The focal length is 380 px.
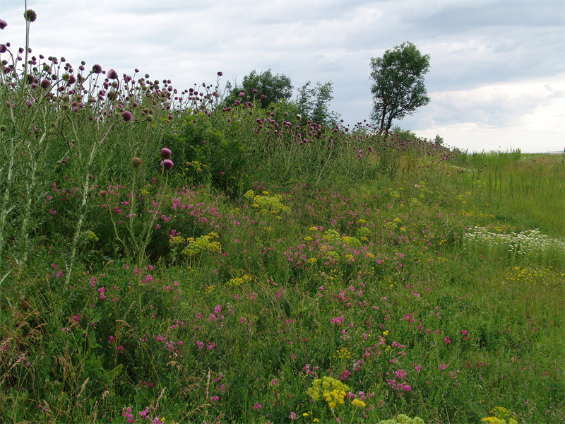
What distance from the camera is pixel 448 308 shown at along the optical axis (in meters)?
3.46

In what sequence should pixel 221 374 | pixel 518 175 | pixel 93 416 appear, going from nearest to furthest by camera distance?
pixel 93 416
pixel 221 374
pixel 518 175

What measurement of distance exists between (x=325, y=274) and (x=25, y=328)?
232 cm

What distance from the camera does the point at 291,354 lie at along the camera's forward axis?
242 centimetres

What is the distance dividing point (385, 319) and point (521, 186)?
8.71 meters

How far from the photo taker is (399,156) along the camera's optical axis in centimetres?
1116

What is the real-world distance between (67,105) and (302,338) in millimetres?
2469

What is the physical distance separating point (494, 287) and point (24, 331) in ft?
14.0

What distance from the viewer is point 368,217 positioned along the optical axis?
589 centimetres

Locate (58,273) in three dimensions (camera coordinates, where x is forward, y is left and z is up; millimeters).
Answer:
(2340, 1373, -375)

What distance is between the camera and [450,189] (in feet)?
32.1

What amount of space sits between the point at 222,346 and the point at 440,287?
259 centimetres

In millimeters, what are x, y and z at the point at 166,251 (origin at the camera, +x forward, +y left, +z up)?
(4031, 1230, -415)

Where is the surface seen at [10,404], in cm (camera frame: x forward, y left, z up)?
(178, 127, -90)

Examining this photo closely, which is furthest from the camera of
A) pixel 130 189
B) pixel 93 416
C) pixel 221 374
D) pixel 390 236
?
pixel 390 236

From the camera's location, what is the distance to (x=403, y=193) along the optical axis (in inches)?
333

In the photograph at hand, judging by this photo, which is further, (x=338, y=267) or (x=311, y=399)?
(x=338, y=267)

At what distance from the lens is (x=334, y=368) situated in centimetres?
234

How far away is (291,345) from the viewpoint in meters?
2.49

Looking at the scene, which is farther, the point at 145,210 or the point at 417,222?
the point at 417,222

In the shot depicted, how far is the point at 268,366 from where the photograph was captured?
231 cm

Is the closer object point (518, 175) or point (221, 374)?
point (221, 374)

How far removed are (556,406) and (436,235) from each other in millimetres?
3682
